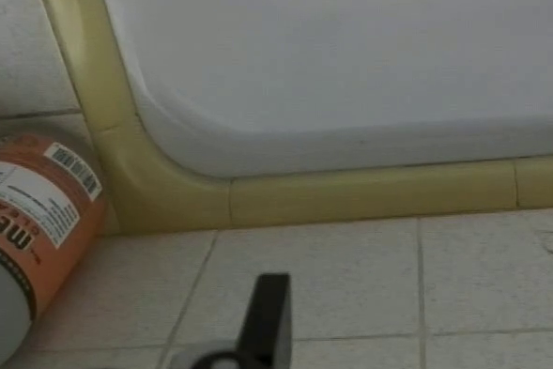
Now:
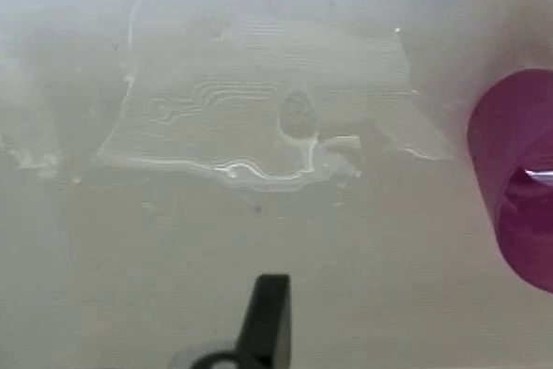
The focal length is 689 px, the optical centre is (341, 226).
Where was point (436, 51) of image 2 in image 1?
out of view
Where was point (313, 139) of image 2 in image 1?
out of view
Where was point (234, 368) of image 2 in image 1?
on the gripper
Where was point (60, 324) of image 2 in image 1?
out of view
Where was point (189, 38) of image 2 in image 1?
out of view
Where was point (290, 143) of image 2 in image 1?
out of view
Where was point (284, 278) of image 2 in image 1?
on the gripper
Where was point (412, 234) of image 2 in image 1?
out of view
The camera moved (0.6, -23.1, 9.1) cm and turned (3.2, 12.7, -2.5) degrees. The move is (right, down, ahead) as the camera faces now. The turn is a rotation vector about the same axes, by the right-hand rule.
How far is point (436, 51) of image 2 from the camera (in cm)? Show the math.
In image 1: out of view, so can't triangulate
Estimated depth ≈ 29.7 cm
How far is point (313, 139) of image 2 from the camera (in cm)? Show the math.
In image 1: out of view, so can't triangulate
Estimated depth ≈ 31.2 cm
